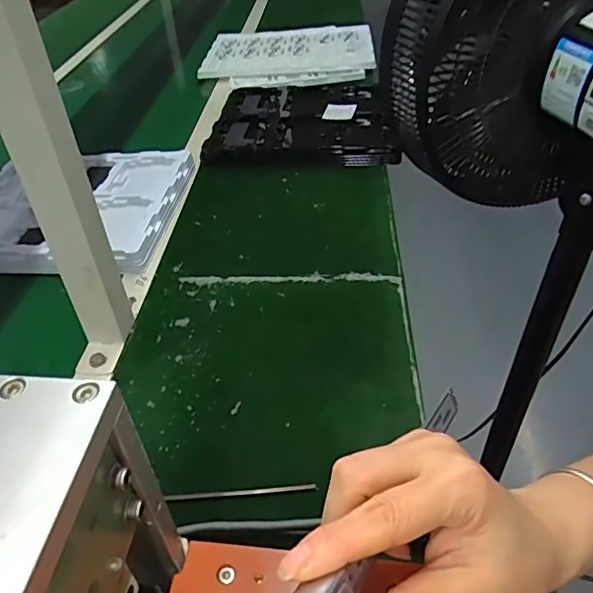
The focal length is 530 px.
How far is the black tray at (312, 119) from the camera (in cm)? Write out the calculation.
Edges: (202, 146), (400, 146)
Real size: about 35.5 cm
Apparent size = 400 - 202 = 198 px
Depth = focal length * real size / apparent size = 530 * 35.5 / 198 = 95.0 cm
